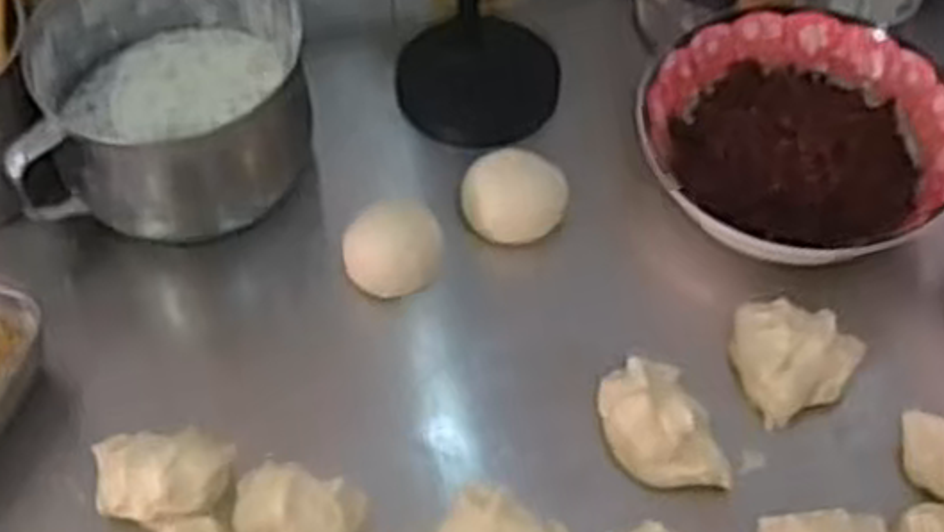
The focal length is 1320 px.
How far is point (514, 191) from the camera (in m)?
0.72
